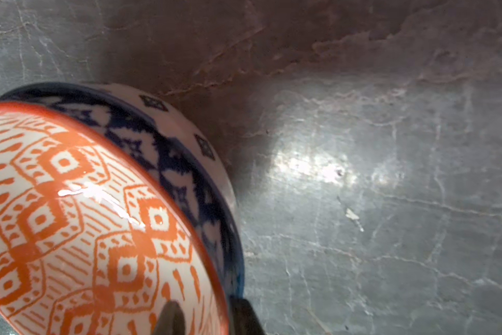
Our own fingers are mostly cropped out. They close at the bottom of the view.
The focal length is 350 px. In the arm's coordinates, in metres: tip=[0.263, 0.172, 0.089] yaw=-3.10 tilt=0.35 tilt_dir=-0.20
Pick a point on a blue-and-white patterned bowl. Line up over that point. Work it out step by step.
Blue-and-white patterned bowl: pixel (85, 103)
Going straight down, the gripper lands at: (260, 174)
Offset right in the image: about -0.037 m
Offset up in the image: about 0.052 m
Image right, in the arm's axes = (cos(yaw), sin(yaw)) = (cos(-3.10), sin(-3.10)) = (-0.999, -0.042)
Image up, in the arm's axes = (-sin(yaw), cos(yaw)) = (0.042, -0.999)
Move = offset right * image right + offset up * image up = -0.037 * (-0.999, -0.042) + 0.052 * (0.042, -0.999) = (0.039, -0.050) m
Goal = tip + move = (0.263, 0.172) + (0.039, -0.050) = (0.302, 0.122) m
Length of the move = sqrt(0.039^2 + (-0.050)^2) = 0.063 m
Lined up before moving (within 0.02 m)? 0.063 >= 0.02, so no
